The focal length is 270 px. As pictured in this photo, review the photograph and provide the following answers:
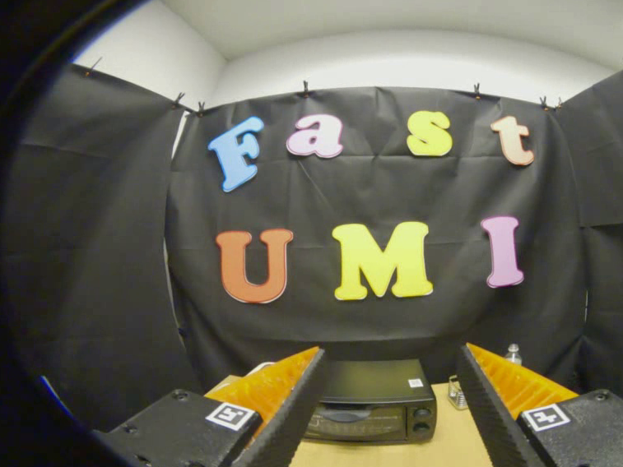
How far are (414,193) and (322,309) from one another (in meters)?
0.596

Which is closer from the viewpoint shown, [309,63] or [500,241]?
[500,241]

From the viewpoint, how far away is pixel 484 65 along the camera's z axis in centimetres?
95.3

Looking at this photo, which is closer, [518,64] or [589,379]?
[589,379]

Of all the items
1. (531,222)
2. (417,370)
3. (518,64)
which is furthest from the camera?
(518,64)

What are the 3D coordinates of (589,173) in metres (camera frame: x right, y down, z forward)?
(1.114, -0.338, 0.609)

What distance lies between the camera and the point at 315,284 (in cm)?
93.9

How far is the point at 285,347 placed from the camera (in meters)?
0.906

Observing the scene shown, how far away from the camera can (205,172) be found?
111.6 centimetres

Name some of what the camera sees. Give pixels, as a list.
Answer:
- wooden table (430, 465)

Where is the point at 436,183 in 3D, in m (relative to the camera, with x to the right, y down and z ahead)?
(0.463, -0.226, 0.911)

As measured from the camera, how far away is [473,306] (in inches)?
30.79

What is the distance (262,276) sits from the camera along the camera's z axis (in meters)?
0.981

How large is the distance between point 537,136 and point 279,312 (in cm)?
142.0

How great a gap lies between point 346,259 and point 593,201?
1.083m

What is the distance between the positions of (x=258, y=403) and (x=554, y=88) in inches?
74.76

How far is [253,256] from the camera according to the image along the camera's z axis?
1.005 m

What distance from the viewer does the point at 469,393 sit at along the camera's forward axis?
0.292ft
